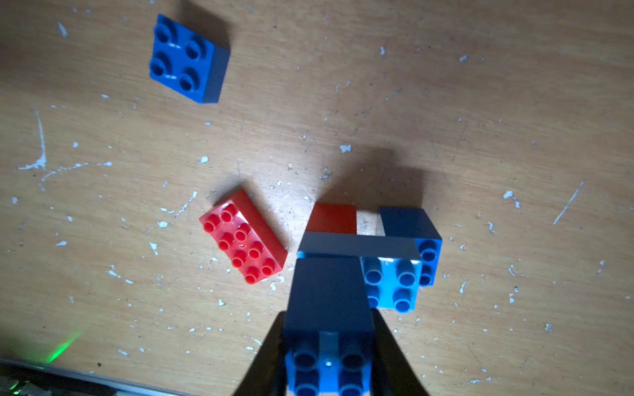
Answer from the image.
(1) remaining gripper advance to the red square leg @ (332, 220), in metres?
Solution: about 0.062 m
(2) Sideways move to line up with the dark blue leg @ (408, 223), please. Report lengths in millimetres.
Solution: 56 mm right
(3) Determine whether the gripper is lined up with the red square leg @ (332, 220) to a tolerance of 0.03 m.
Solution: yes
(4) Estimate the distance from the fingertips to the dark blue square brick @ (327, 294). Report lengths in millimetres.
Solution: about 21 mm
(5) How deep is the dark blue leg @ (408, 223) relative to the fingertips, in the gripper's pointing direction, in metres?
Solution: about 0.059 m
